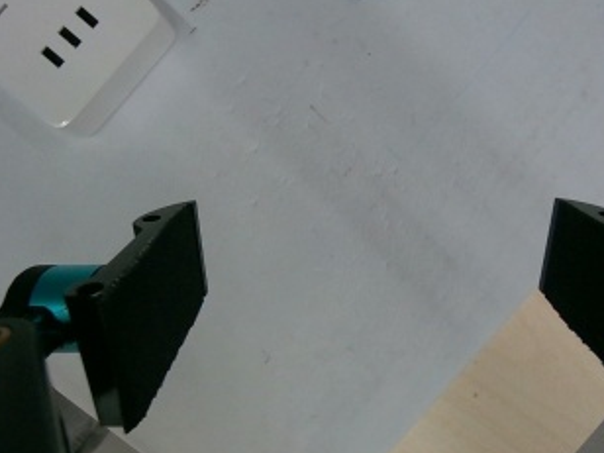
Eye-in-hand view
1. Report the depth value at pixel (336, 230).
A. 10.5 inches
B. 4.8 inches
A
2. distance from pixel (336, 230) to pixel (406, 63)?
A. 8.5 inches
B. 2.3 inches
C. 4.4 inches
C
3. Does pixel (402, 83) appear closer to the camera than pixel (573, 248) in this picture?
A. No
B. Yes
A
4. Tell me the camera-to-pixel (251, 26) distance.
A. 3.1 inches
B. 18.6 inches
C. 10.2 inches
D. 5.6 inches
C
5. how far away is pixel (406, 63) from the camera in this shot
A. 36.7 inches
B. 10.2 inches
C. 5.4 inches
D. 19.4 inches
B
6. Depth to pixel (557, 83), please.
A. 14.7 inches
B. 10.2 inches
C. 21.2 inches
B
